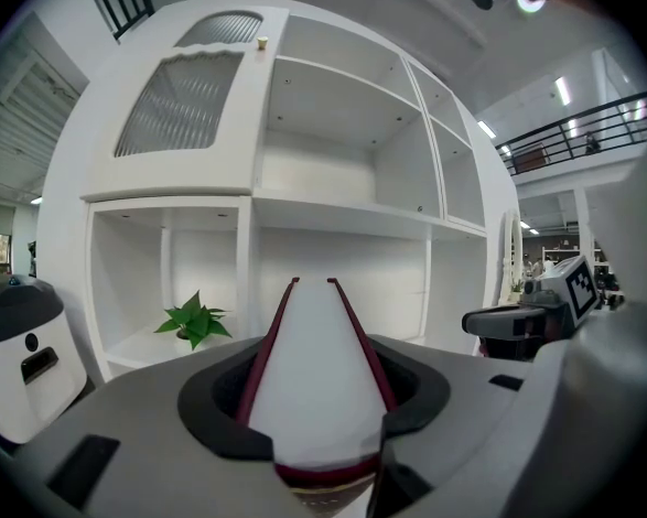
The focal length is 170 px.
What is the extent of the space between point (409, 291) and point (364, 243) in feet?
0.984

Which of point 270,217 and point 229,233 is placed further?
point 229,233

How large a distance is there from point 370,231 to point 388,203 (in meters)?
0.117

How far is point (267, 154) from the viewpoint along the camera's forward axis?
17.05 inches

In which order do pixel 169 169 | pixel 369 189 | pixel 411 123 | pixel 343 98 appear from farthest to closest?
pixel 369 189 > pixel 411 123 > pixel 343 98 > pixel 169 169

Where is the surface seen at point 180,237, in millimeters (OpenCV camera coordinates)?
(-437, -63, 406)

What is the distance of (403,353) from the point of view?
0.070 metres

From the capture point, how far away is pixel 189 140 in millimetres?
156

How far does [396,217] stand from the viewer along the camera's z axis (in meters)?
0.302

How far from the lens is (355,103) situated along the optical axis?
330 mm

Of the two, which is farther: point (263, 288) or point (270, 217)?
point (263, 288)

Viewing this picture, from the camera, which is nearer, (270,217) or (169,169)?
(169,169)

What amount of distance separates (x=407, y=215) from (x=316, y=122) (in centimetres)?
38.9

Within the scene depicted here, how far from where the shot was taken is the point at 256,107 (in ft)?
0.596

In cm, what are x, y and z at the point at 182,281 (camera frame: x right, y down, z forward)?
(-42.9, 7.3, 41.0)

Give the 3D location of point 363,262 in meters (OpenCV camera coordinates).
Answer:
(0.141, 0.014, 0.582)

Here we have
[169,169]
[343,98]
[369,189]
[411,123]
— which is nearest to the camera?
[169,169]

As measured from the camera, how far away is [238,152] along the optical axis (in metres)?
0.179

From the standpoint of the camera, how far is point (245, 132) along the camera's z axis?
18.0 centimetres

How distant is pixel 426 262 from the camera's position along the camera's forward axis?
68.3 cm

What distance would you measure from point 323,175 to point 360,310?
47.9 cm

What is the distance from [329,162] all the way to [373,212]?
1.105ft

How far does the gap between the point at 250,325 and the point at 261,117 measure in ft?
1.027
